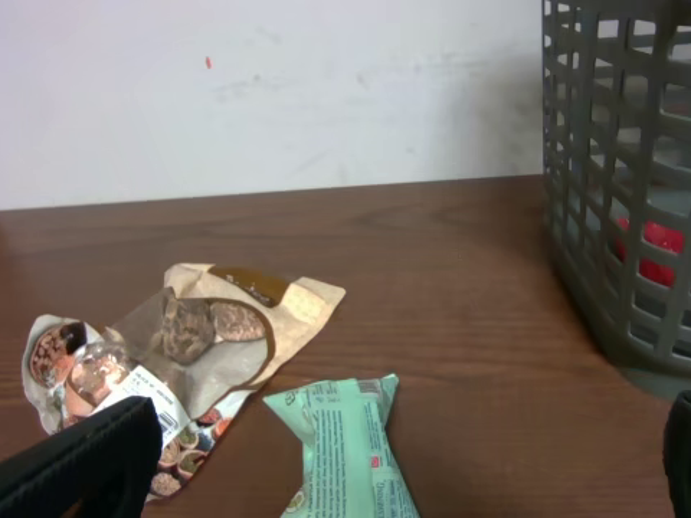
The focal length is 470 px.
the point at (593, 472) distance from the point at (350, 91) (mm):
470
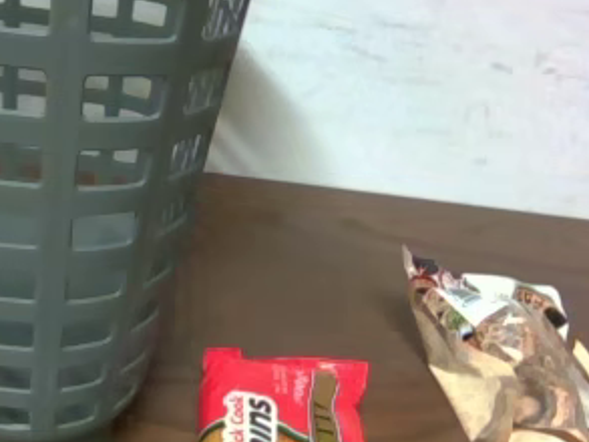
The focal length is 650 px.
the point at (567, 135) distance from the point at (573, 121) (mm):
13
